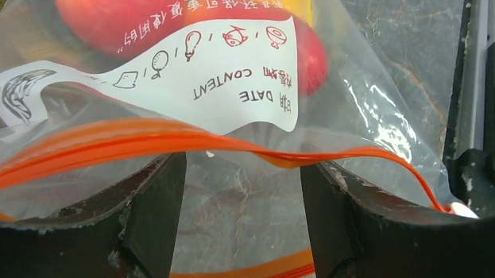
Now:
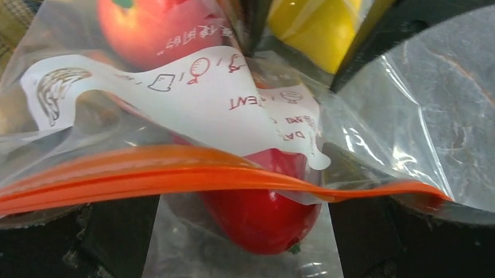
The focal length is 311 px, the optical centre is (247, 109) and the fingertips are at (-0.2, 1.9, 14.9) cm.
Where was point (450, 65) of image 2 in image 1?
[405, 73]
